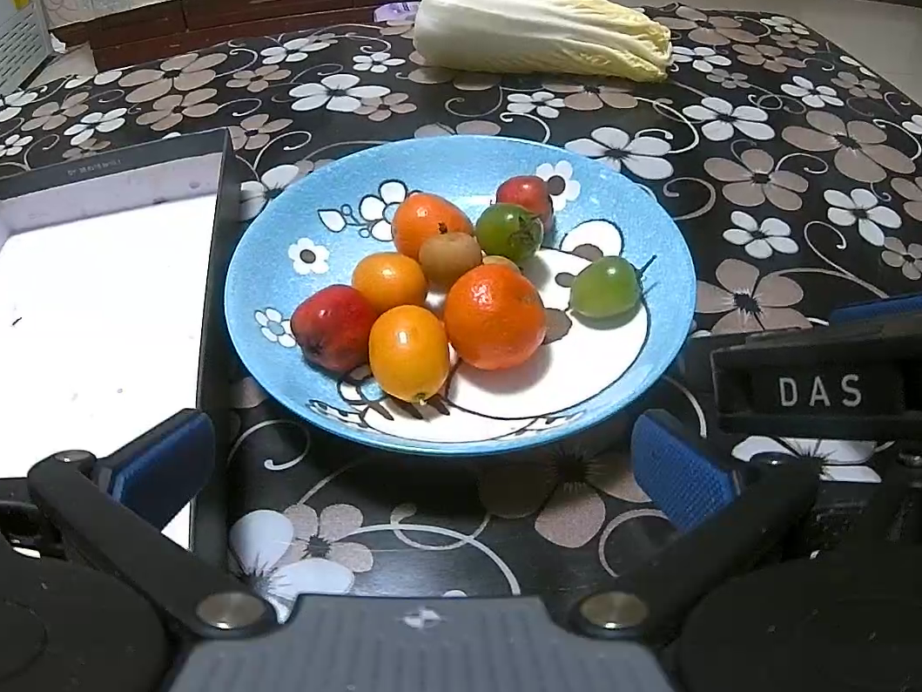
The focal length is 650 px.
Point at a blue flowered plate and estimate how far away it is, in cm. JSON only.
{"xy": [666, 276], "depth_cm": 27.5}
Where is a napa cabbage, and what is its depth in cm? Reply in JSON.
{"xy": [540, 21], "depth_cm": 45.9}
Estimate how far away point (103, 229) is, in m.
0.37
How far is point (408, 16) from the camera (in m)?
1.70
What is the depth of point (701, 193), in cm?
36.9
